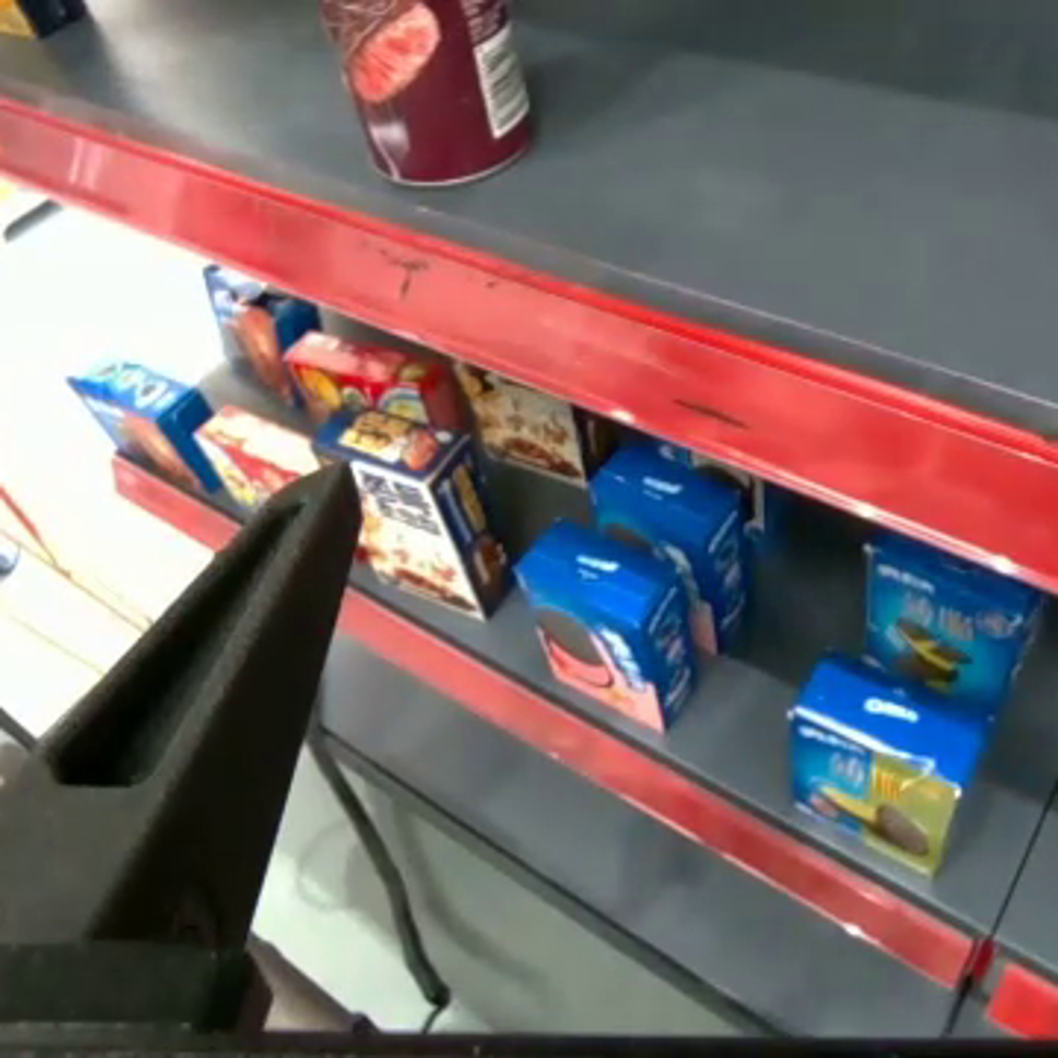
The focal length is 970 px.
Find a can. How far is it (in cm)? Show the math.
Position in the image: (430, 72)
Edges: (353, 101), (519, 63)
Size in the image = √((519 - 353)² + (101 - 63)²) = 170 px
Actual size ≈ 6.2 cm
Depth = focal length × actual size / size in the image = 970 × 6.2 / 170 = 35.4 cm
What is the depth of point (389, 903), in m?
1.301
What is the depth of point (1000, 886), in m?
0.581
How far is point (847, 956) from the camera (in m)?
0.920
